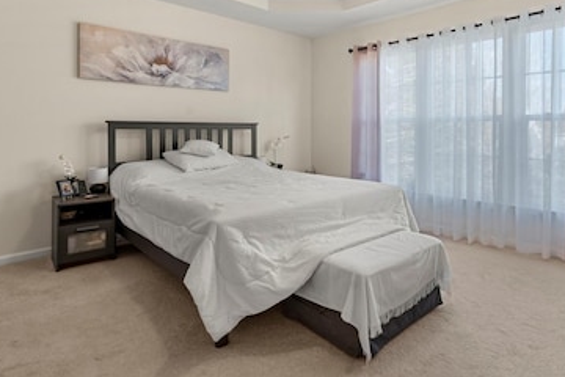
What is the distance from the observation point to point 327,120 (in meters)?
5.29

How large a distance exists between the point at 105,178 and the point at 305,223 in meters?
2.15

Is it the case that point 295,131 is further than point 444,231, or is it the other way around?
point 295,131

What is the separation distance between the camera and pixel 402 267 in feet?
6.86

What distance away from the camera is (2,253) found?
3571 millimetres

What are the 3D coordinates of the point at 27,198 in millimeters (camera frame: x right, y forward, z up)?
(-2185, 3617, -40)

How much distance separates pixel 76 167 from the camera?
150 inches

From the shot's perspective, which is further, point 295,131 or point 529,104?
point 295,131

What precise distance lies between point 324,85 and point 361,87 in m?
0.80

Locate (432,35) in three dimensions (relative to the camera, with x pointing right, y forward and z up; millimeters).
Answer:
(1696, 3773, 1720)

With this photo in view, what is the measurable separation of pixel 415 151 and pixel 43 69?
12.4 ft

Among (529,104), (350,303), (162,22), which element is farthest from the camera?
(162,22)

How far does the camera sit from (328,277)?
207 cm

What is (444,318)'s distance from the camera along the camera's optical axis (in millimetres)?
2322

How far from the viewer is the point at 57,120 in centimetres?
364

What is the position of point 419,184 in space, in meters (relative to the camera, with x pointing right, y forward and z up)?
(1.62, 4.16, 0.06)

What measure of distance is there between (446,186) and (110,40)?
12.4 ft

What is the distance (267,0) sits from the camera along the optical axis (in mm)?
4156

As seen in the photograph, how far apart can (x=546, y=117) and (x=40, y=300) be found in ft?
13.9

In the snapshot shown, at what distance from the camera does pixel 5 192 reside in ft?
11.5

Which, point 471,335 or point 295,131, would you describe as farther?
point 295,131

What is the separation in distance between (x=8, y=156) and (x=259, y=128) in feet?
8.55

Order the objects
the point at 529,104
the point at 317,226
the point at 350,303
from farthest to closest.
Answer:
the point at 529,104
the point at 317,226
the point at 350,303
